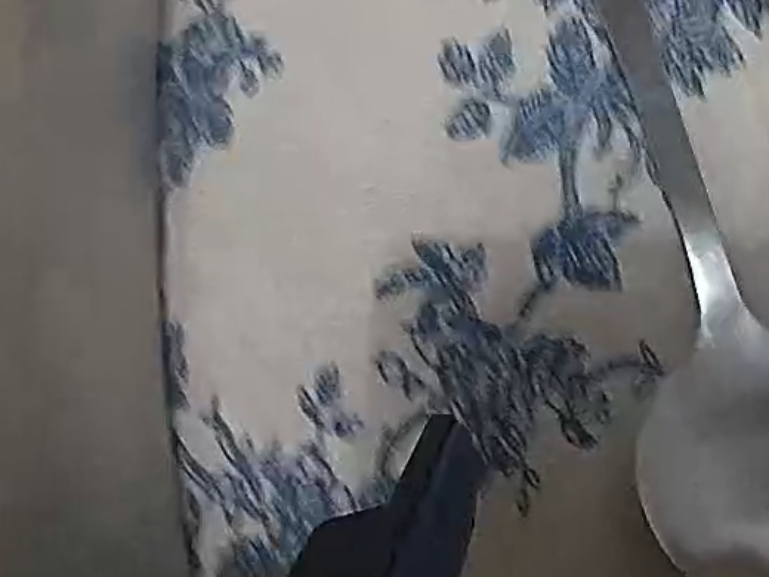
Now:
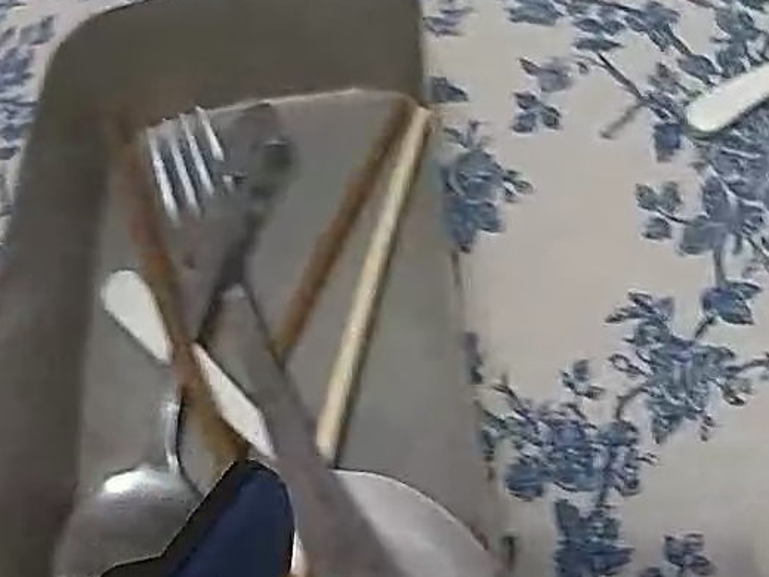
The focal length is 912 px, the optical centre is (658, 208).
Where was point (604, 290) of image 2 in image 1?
[375, 238]
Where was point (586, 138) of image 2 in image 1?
out of view
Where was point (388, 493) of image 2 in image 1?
out of view
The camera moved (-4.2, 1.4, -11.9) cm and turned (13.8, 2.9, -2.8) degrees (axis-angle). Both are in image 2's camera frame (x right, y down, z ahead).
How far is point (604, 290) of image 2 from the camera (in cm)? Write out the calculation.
Match in image 1: (375, 238)
Lens distortion: too large to triangulate
Estimated depth ≈ 26.4 cm
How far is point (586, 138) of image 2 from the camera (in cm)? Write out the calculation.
Match in image 1: out of view, so can't triangulate
Estimated depth ≈ 30.1 cm
